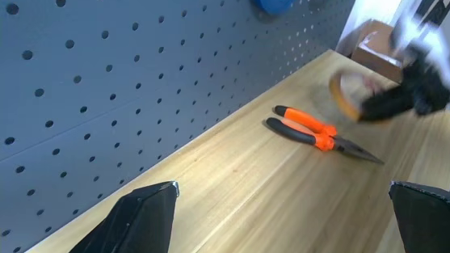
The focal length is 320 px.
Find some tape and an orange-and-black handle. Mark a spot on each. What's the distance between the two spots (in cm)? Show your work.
Tape: at (275, 2), depth ≈ 32.7 cm
Orange-and-black handle: at (321, 141), depth ≈ 40.9 cm
Difference across the image ≈ 15.2 cm
Depth difference = 40.9 − 32.7 = 8.2 cm
Straight-line distance = √(difference across the image² + depth difference²) = √(15.2² + 8.2²) = 17.3 cm
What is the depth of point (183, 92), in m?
0.308
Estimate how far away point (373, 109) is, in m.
0.392
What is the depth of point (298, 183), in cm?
36.6
